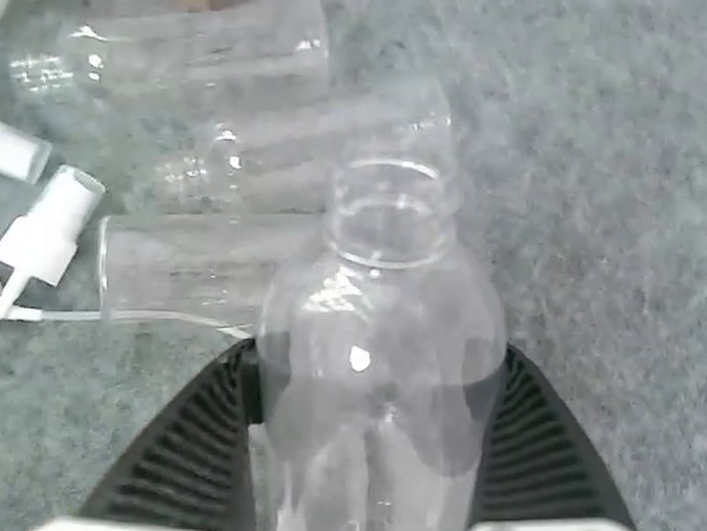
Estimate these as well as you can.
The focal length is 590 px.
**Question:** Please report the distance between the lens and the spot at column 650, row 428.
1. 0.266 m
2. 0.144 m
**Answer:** 1

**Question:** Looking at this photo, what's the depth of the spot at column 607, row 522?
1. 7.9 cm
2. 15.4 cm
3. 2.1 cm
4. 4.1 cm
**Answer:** 1

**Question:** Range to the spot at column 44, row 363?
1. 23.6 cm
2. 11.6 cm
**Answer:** 1

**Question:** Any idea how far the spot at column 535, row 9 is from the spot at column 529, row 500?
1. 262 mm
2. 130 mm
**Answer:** 1

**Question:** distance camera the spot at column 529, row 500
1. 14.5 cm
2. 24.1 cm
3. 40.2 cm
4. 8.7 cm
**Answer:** 4

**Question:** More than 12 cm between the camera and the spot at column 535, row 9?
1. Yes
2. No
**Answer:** 1

